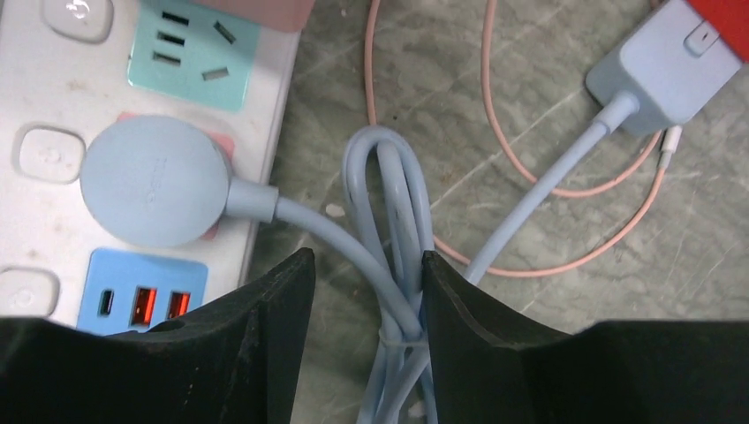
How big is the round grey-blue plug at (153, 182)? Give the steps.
Real span ≈ 3.5 cm
Edges: (141, 245), (167, 116)
Span in the image = √((167 − 141)² + (245 − 116)²) = 132 px
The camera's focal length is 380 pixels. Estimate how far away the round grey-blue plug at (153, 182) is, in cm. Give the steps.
Distance = focal length × real span / span in the image = 380 × 3.5 / 132 = 10.1 cm
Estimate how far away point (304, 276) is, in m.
0.126
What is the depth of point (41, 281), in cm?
11.2
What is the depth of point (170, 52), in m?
0.116
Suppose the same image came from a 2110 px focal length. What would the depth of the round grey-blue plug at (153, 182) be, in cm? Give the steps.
Distance = focal length × real span / span in the image = 2110 × 3.5 / 132 = 55.9 cm
